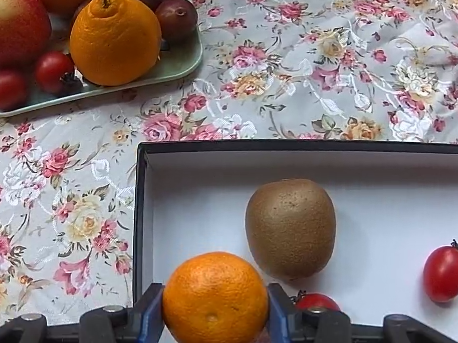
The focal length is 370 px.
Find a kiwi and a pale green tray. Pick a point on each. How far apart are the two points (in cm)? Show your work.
Kiwi: at (290, 221), depth ~ 19.7 cm
Pale green tray: at (185, 56), depth ~ 28.3 cm
Difference in the image plane ~ 14.4 cm
Depth difference = 28.3 - 19.7 = 8.6 cm
Distance = sqrt(difference in the image plane**2 + depth difference**2) = sqrt(14.4**2 + 8.6**2) = 16.8 cm
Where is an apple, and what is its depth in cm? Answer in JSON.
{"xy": [7, 33], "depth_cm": 22.8}
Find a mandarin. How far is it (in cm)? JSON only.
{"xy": [215, 295], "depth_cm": 12.8}
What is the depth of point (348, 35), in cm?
29.6
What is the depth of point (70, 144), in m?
0.26
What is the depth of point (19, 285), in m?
0.23
